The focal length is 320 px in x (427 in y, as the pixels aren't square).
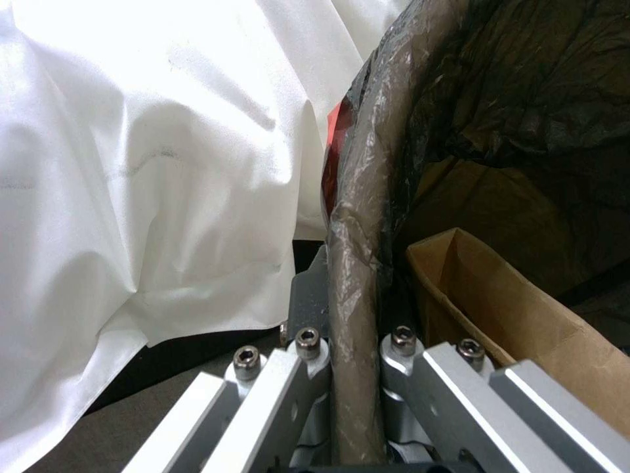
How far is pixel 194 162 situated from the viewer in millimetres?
200

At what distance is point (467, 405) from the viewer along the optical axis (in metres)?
0.074

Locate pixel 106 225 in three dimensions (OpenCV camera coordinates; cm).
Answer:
(-11.9, -0.6, 18.1)

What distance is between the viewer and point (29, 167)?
157 mm

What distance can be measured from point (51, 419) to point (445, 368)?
23.1 cm

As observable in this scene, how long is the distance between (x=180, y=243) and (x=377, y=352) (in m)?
0.156

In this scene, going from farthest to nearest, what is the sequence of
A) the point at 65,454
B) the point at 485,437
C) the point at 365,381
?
the point at 65,454 > the point at 365,381 > the point at 485,437

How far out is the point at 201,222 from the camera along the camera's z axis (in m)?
0.210

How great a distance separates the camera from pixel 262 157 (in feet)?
0.681

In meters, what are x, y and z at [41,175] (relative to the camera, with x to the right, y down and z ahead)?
(-0.138, -0.024, 0.159)

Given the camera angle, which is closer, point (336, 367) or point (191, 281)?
point (336, 367)

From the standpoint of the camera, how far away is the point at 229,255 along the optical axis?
0.224 m

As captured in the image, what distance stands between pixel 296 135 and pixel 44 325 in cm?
16.8

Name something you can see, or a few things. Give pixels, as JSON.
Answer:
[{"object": "brown bag", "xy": [524, 321]}]

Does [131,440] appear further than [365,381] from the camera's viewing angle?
Yes

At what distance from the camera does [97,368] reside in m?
0.204

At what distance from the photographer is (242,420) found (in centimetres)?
7.5

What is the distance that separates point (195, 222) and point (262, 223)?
0.143 feet
